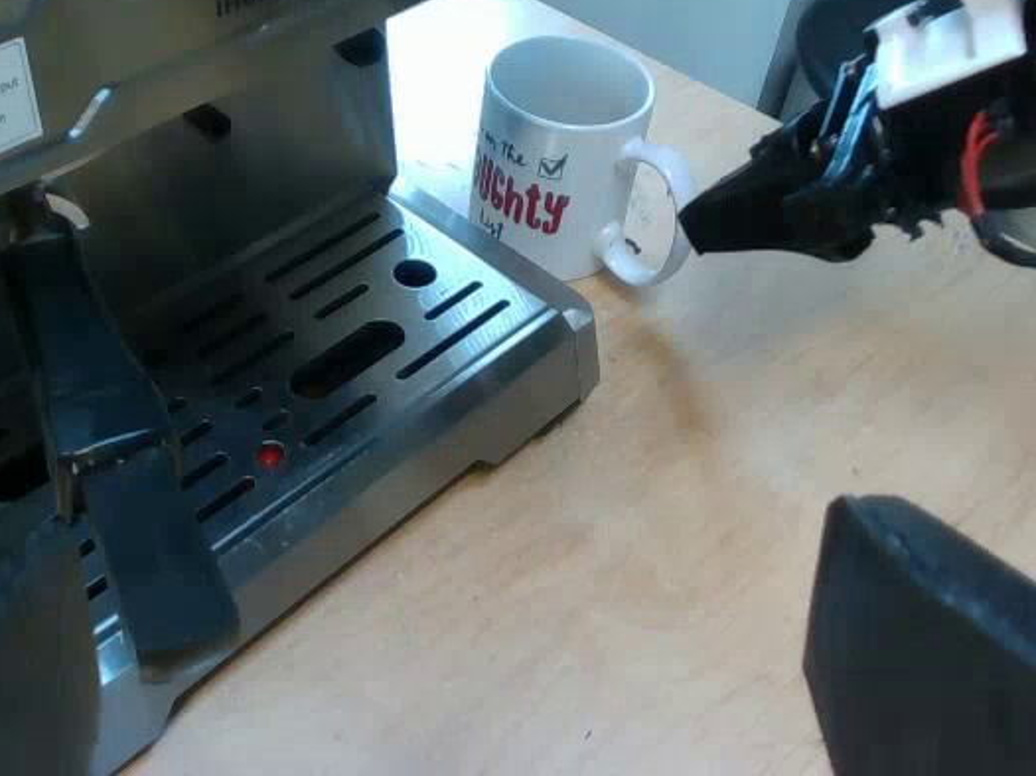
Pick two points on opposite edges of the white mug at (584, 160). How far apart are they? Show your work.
True size: about 11.6 cm
Opposite edges: (575, 276), (595, 42)
Size in the image = sqrt((595 - 575)^2 + (276 - 42)^2) = 235 px
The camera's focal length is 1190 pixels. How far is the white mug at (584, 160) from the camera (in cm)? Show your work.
Distance = focal length * true size / size in the image = 1190 * 11.6 / 235 = 58.7 cm
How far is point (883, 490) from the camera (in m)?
0.516
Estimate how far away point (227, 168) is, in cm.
47.8
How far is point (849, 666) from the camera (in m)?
0.111
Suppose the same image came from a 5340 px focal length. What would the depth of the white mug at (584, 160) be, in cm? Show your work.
Distance = focal length * true size / size in the image = 5340 * 11.6 / 235 = 263.6 cm
